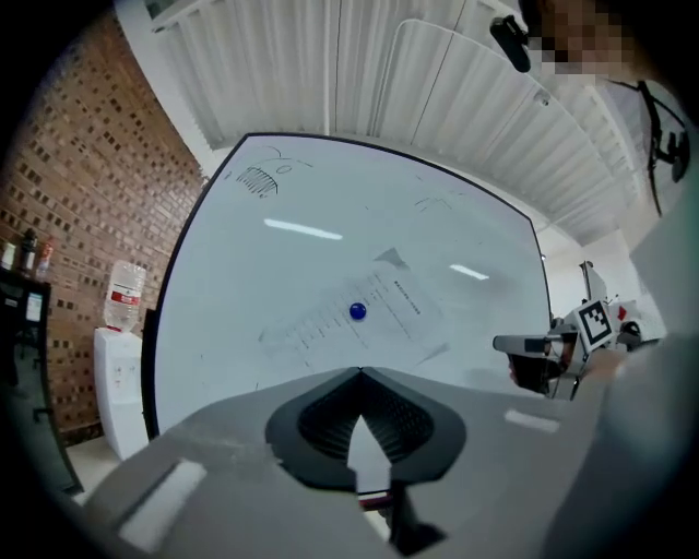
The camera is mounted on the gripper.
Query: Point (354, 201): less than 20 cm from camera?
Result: No
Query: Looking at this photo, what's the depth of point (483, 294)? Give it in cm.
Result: 33.7 cm
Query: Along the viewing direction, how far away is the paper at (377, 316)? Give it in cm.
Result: 28.8 cm
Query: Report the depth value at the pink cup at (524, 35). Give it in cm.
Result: No pink cup in this image
